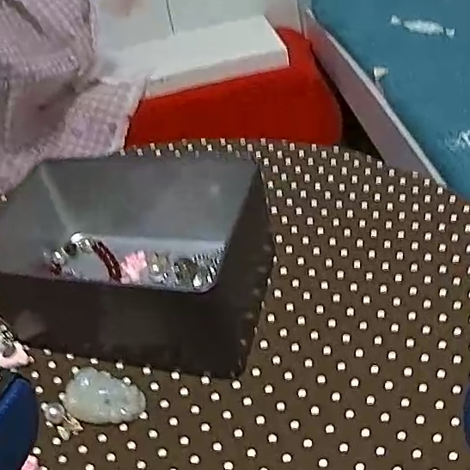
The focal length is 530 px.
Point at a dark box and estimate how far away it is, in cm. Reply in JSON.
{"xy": [186, 203], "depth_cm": 31.0}
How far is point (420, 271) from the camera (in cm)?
28.6
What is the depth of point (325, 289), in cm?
28.9
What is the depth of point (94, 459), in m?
0.23
